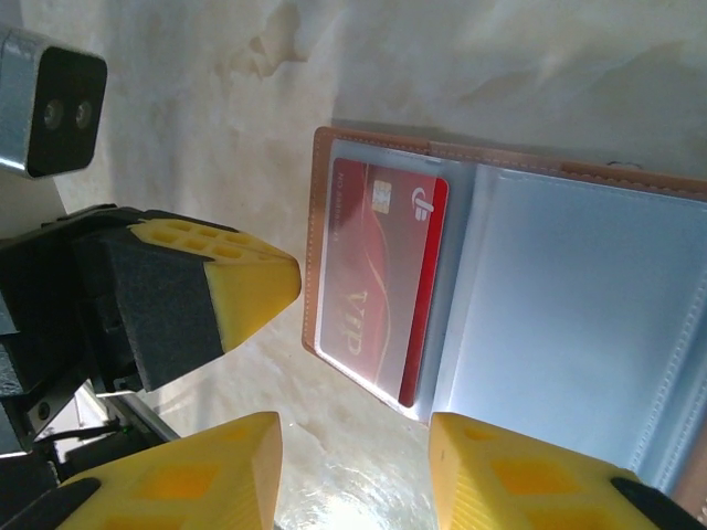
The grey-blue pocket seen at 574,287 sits 4.5 inches from the camera.
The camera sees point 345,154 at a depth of 6.6 inches.
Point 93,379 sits 6.4 inches from the camera.
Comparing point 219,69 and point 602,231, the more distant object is point 219,69.
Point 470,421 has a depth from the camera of 3.3 inches.
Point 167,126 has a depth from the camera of 11.5 inches.
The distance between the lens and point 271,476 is 3.3 inches.
